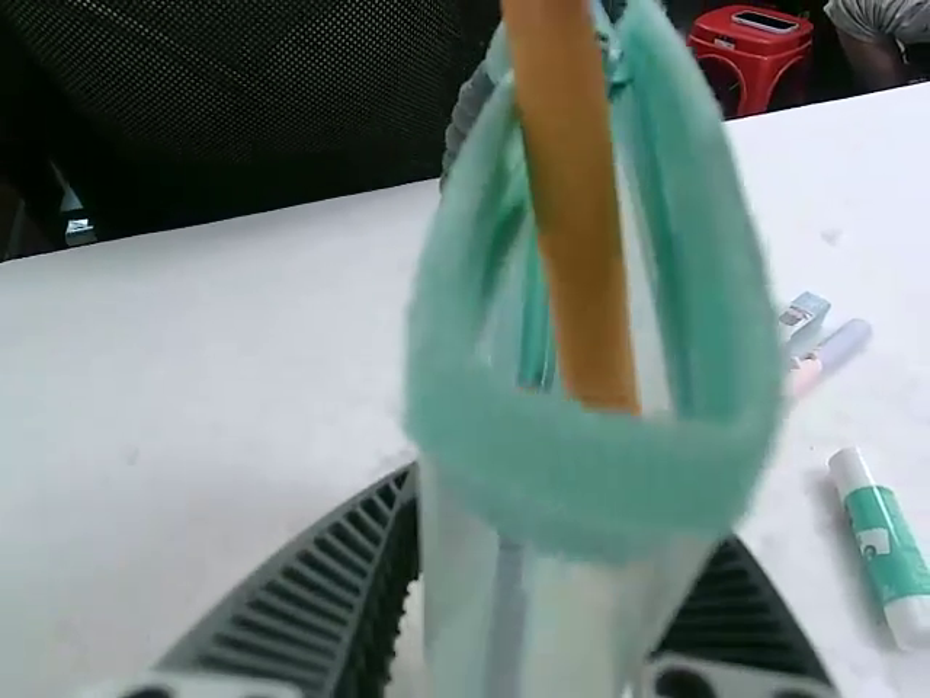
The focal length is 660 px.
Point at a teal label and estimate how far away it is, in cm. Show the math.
Pixel: (890, 551)
Opposite edges: (863, 488), (908, 595)
Span in the image = sqrt((908 - 863)**2 + (595 - 488)**2) = 116 px
Physical span ~ 3.4 cm
Depth = focal length * physical span / span in the image = 660 * 3.4 / 116 = 19.3 cm
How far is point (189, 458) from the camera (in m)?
0.251
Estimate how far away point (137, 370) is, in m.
0.274
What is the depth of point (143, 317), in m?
0.290
